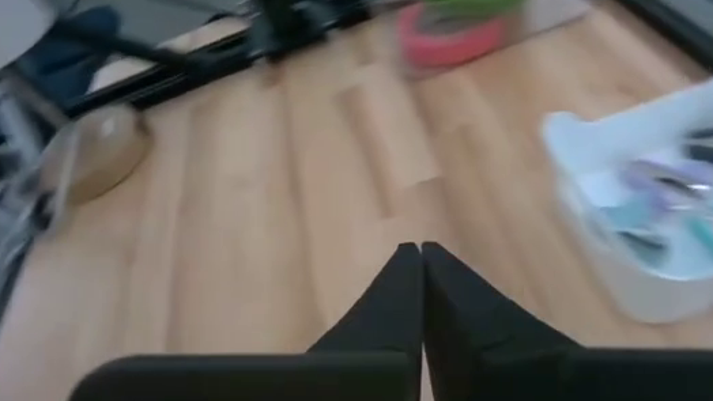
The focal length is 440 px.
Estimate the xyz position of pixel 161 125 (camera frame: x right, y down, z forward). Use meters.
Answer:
(-0.262, -0.101, 0.604)

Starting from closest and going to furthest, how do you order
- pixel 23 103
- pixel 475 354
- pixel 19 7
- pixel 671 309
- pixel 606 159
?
pixel 475 354, pixel 671 309, pixel 606 159, pixel 19 7, pixel 23 103

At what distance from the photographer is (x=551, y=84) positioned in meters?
0.423

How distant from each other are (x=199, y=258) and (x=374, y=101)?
248mm

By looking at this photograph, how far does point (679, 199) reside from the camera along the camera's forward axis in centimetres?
30.7

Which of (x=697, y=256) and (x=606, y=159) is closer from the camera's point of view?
(x=697, y=256)

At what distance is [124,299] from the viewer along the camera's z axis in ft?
1.424

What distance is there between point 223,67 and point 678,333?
1.940 feet

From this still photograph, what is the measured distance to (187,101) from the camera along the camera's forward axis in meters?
0.623

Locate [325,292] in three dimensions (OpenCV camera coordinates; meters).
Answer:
(-0.024, 0.075, 0.366)

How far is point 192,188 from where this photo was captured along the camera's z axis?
50.2 centimetres

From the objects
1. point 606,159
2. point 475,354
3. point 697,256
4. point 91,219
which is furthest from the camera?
point 91,219

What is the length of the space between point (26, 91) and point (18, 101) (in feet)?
0.211

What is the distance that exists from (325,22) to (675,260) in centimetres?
48.6

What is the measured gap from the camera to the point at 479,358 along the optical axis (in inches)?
2.33

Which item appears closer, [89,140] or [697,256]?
[697,256]

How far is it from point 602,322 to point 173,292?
35.7 centimetres

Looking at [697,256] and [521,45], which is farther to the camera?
[521,45]

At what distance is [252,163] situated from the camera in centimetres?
49.5

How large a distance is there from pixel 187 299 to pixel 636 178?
1.280ft

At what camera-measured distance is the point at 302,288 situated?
1.232 feet

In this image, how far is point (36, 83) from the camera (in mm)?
542

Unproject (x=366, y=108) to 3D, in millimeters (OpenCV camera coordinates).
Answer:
(12, -103, 490)
